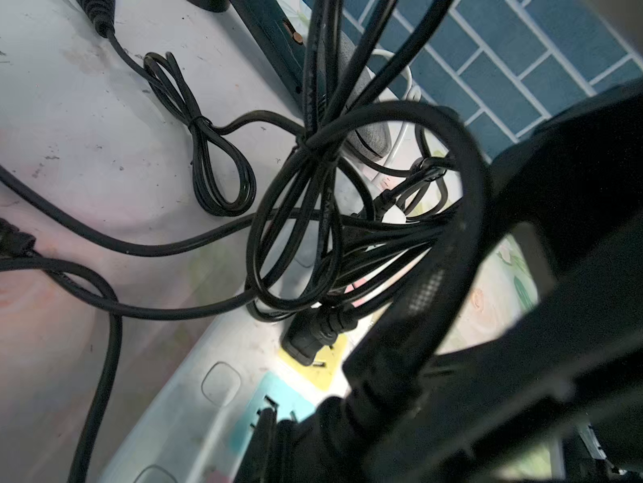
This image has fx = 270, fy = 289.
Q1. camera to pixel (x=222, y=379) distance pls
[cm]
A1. 11.2 centimeters

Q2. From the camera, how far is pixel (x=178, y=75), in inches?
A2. 6.3 inches

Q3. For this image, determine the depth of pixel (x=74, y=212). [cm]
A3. 12.4 centimeters

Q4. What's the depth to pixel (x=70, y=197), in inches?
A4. 5.0 inches

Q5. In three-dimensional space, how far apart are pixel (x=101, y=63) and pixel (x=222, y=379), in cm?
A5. 19.8 centimeters

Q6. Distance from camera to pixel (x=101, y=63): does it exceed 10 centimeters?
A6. yes

